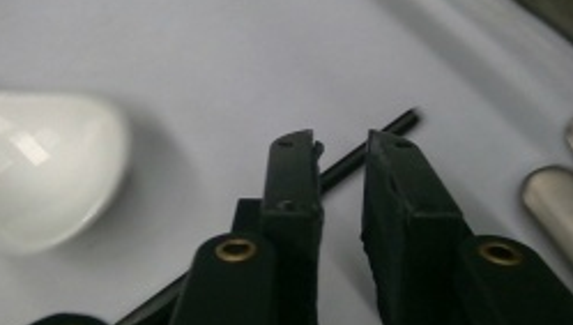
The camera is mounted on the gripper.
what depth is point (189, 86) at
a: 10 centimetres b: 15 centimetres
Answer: b
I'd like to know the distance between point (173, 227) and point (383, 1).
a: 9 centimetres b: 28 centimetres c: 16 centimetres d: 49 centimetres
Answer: a
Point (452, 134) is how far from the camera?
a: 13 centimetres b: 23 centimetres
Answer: a
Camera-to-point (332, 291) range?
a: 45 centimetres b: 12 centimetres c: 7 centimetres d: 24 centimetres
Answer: b
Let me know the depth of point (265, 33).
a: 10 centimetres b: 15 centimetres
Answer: b
